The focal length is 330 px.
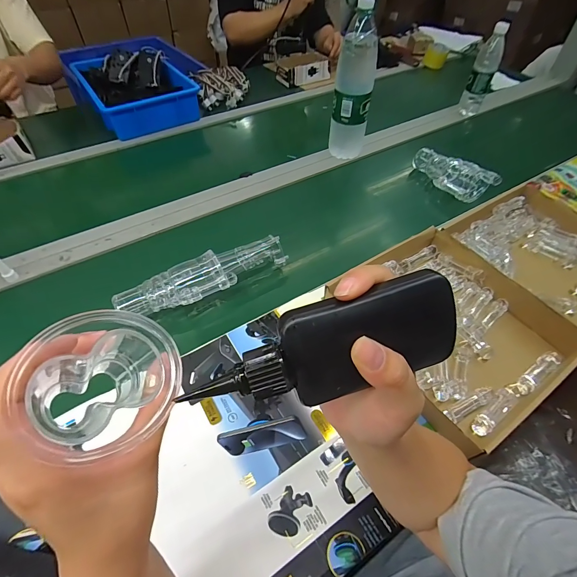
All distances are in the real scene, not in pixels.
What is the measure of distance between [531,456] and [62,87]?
2.17m

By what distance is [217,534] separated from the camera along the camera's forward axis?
0.38m

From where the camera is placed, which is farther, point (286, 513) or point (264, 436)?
point (264, 436)

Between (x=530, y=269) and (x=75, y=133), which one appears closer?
(x=530, y=269)

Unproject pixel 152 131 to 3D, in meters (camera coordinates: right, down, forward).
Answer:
(-0.385, -0.442, 0.934)

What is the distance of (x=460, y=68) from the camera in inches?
57.08

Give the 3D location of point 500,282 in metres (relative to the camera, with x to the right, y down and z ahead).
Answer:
(0.357, -0.010, 0.557)

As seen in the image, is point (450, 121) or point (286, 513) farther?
point (450, 121)

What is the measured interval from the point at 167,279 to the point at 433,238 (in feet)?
1.61

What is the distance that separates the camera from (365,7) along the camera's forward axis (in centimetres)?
66.2

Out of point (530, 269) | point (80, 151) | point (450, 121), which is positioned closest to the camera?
point (530, 269)

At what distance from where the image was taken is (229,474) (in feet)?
1.36

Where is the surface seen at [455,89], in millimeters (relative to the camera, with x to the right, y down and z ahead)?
(761, -909, 1511)

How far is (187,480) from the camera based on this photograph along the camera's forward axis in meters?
0.41

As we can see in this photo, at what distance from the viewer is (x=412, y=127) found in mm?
1178

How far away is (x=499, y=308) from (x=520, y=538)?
0.40 m

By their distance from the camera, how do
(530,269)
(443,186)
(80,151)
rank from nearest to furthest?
(530,269) < (443,186) < (80,151)

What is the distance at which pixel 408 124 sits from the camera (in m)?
1.19

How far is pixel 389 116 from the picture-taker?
1729 mm

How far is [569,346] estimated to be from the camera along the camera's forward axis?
505 millimetres

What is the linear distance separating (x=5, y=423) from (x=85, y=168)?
59.67 inches

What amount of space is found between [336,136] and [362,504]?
2.615 ft

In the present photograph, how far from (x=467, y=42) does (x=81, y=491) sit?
6.609 ft
